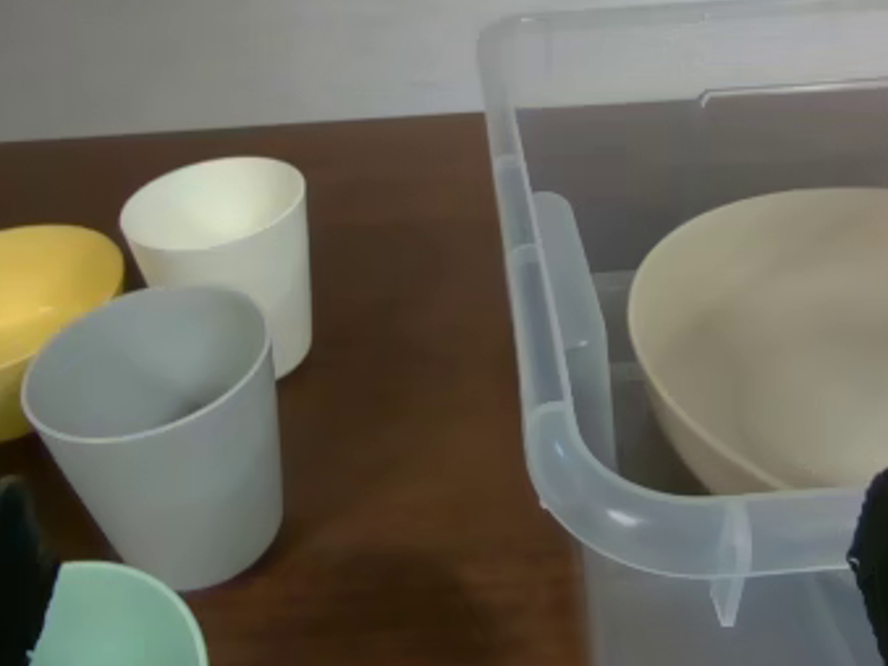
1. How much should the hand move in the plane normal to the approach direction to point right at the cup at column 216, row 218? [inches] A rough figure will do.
Left: 4 in; down: 4 in
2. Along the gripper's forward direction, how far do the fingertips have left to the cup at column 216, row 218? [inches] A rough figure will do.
11 in
